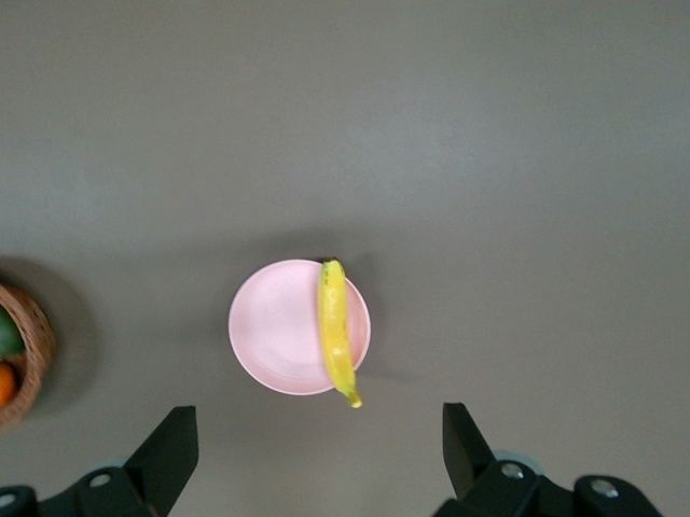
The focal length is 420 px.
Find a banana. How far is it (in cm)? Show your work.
Position in the image: (335, 329)
Endpoints: (326, 261), (343, 394)
Span in the image = √((343 − 326)² + (394 − 261)²) = 134 px
Actual span ≈ 18.0 cm
Depth = focal length × actual span ÷ span in the image = 420 × 18.0 ÷ 134 = 56.4 cm
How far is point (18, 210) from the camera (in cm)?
58.3
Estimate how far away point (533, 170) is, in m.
0.570
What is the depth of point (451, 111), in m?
0.558
